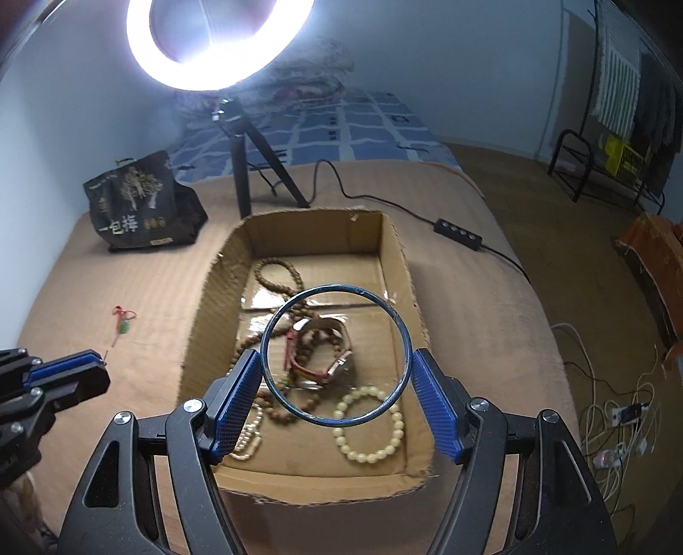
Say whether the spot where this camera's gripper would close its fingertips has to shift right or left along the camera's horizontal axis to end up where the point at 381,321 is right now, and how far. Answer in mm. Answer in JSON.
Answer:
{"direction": "right", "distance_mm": 44}

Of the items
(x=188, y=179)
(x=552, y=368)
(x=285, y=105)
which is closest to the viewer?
(x=552, y=368)

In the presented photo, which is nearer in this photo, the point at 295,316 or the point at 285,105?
the point at 295,316

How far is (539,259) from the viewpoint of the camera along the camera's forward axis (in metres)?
0.750

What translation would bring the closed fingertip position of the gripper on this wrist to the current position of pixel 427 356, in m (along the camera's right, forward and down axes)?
(0.038, -0.025, -0.006)

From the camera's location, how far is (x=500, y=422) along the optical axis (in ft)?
0.198

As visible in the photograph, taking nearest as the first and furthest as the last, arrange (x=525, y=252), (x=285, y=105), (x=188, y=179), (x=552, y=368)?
(x=552, y=368)
(x=188, y=179)
(x=525, y=252)
(x=285, y=105)

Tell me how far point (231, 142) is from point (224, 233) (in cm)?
14.2

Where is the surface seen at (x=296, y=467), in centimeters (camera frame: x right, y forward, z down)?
(-3.2, 16.9, 14.5)

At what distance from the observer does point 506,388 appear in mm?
200

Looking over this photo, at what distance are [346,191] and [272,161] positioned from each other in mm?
141

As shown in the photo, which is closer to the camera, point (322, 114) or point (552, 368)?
point (552, 368)

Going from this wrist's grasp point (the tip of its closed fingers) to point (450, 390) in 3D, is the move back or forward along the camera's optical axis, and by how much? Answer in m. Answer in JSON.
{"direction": "back", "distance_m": 0.049}

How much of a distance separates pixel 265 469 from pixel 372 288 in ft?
0.672

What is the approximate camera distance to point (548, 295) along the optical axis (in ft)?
2.131

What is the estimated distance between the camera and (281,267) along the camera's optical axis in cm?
30.1

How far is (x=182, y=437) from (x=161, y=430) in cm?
1.1

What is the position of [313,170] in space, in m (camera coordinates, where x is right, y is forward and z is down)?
(-0.043, 0.473, -0.219)

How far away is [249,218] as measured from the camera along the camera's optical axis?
0.904 feet

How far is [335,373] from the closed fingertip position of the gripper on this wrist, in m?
0.082

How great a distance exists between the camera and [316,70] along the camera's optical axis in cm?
74.6

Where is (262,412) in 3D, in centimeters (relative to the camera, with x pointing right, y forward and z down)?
(-6.2, 19.7, 10.8)

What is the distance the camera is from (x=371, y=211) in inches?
10.73

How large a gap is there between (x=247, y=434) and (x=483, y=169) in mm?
1537

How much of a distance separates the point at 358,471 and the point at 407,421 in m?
0.056

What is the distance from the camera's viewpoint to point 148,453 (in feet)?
0.175
